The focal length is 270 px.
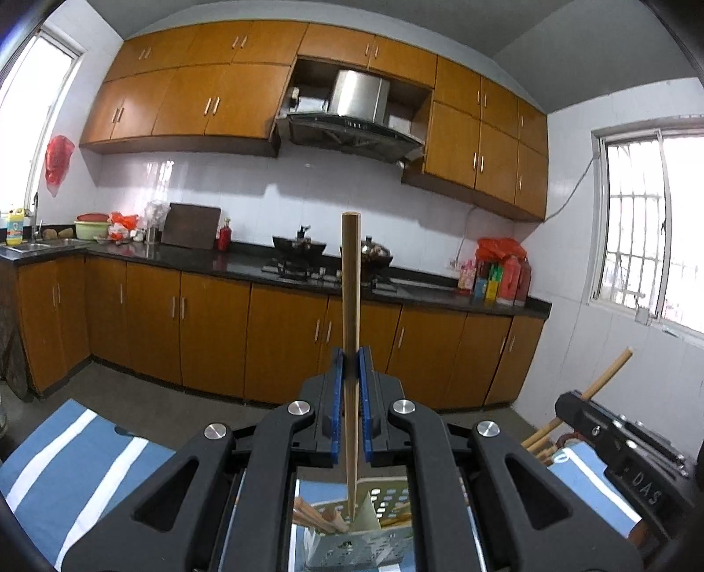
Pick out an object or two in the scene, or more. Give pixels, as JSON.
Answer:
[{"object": "chopstick", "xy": [351, 282]}]

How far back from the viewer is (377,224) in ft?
6.11

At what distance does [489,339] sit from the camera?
152.8 cm

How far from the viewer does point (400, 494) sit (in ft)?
0.75

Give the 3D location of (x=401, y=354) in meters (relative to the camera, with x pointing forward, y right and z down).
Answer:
(1.440, 0.274, 0.378)

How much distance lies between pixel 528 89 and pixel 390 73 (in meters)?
1.22

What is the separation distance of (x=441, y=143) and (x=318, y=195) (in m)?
0.88

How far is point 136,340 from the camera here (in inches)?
46.03

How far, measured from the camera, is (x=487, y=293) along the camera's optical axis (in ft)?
6.09

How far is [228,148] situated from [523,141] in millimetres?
2135

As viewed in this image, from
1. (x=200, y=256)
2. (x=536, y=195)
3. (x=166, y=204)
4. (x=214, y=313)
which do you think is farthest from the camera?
(x=536, y=195)

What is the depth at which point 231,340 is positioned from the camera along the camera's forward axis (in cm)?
127.0

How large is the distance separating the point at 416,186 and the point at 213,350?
1678 mm

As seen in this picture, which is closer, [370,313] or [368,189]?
[370,313]

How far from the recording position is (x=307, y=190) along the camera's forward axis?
5.724ft

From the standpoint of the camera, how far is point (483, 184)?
5.104 feet

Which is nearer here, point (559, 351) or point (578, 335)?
point (578, 335)

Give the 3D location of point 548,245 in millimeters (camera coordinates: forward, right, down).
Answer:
(1661, 1503, -309)
